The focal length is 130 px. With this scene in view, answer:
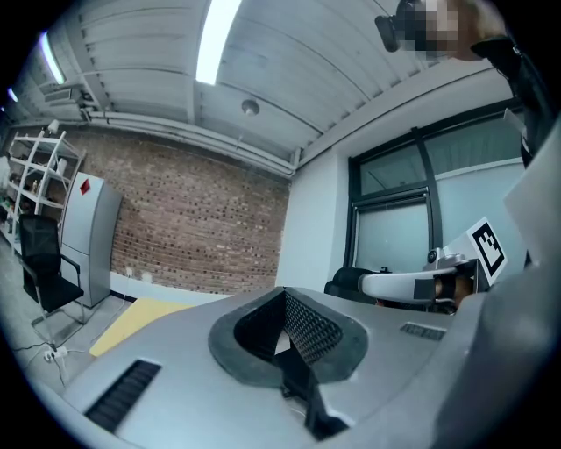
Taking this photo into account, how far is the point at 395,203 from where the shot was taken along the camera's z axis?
3.460 feet

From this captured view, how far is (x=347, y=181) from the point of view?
1.574 meters

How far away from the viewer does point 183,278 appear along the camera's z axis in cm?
149.5

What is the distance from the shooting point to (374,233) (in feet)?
4.066

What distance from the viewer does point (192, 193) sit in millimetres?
1647

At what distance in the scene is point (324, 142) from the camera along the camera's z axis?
1.617m

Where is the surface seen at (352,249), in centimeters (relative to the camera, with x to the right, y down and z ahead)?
(79.1, 30.3, 138.7)

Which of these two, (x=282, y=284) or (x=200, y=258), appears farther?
(x=282, y=284)

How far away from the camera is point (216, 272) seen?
5.677 feet

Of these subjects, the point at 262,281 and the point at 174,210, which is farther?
the point at 262,281

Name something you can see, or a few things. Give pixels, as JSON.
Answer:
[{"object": "table", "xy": [131, 320]}]

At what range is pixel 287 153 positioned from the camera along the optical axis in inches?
88.22

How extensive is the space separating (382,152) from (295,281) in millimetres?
2031

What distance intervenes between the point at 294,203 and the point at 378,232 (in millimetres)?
1333

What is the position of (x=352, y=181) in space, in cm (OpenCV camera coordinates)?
(92.5, -55.4, 159.7)

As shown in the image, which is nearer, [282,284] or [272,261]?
[282,284]

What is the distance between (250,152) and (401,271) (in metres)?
2.311

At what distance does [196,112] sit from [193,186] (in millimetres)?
1036
